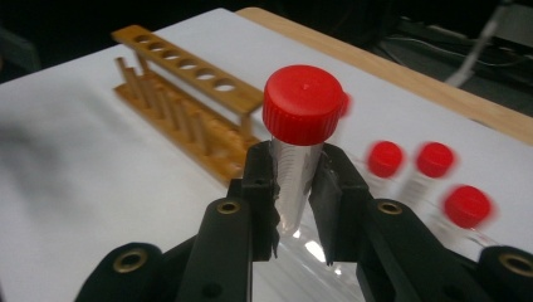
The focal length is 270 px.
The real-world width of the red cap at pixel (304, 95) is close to 1.7 cm.
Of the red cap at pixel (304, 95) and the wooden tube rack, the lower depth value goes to the red cap.
